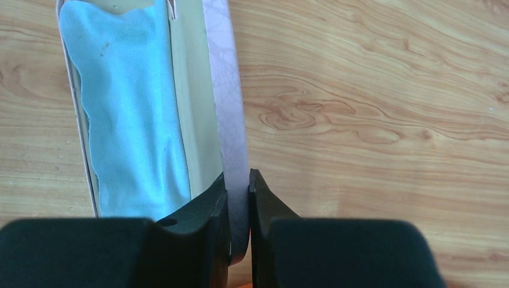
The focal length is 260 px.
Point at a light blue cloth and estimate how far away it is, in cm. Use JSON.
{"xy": [117, 44], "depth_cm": 15.6}
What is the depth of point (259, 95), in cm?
19.1
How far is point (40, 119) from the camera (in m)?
0.156
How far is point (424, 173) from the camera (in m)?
0.237
